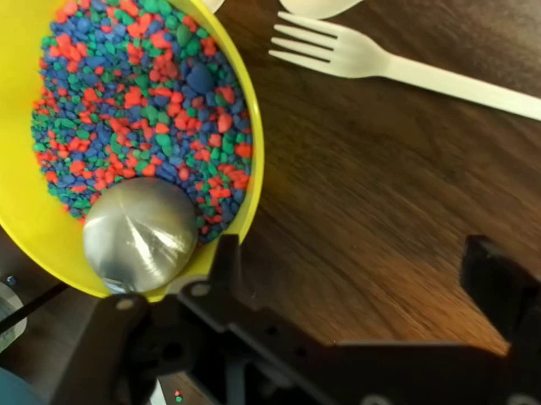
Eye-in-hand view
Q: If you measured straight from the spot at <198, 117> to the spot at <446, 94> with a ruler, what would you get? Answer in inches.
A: Just about 5.1 in.
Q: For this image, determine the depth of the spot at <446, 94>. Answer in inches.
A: 8.6 in.
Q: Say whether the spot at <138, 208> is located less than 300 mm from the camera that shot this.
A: yes
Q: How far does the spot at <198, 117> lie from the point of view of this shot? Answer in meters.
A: The camera is 0.215 m from the spot at <198, 117>.
